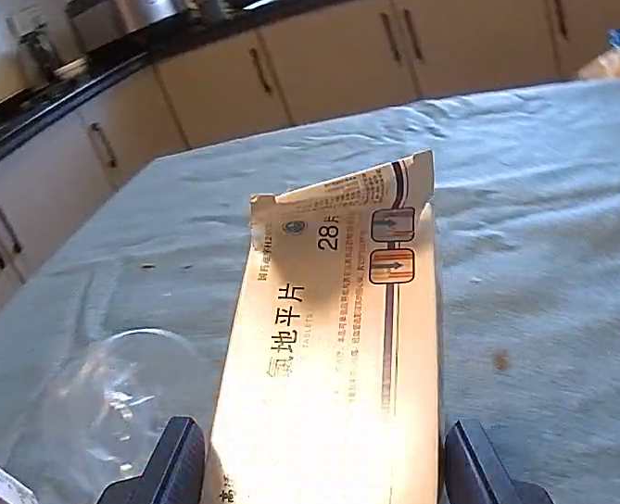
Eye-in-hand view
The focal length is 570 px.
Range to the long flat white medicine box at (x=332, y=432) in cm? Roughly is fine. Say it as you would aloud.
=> Twelve centimetres
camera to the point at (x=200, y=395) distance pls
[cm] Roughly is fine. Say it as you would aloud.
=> Twenty-six centimetres
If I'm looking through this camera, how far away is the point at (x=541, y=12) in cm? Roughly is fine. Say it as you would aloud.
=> One hundred eighteen centimetres
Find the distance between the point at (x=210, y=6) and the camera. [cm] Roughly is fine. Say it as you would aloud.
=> One hundred forty-six centimetres
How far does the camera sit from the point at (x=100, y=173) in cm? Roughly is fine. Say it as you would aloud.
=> One hundred thirty-five centimetres
